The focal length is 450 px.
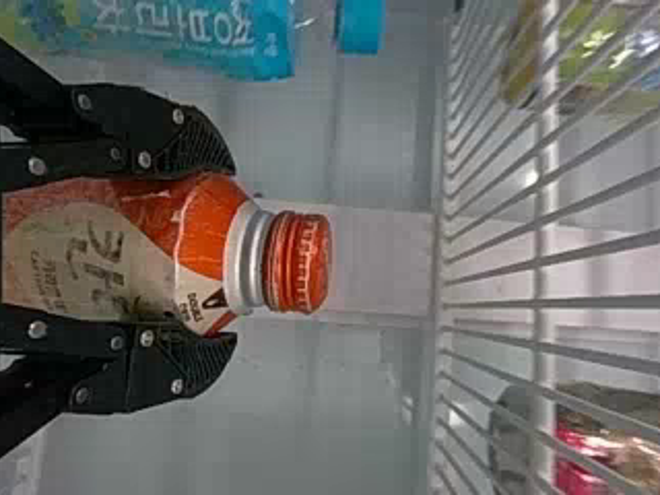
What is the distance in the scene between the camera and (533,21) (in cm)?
20.5

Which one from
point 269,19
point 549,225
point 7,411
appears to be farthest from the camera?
point 269,19

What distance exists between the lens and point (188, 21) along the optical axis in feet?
0.702

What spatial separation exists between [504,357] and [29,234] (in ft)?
1.068

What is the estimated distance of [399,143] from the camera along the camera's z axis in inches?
15.19

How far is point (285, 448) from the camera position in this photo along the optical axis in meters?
0.355

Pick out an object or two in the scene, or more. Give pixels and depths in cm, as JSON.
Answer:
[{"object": "beige label", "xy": [87, 252], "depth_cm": 16.4}]

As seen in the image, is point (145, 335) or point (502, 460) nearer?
point (145, 335)

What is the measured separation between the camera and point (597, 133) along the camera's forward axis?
1.211ft

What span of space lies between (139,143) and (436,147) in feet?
0.948

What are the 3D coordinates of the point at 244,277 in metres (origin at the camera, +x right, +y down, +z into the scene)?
(-0.031, 0.011, 0.169)

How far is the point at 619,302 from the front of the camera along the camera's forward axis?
12.4 centimetres

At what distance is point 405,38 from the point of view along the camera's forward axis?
0.390 metres

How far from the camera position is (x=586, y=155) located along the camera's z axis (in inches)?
5.81

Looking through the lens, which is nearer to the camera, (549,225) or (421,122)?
(549,225)

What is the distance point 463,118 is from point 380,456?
0.270 metres

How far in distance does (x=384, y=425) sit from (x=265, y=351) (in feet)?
0.370

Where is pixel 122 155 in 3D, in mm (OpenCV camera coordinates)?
(-63, -28, 143)
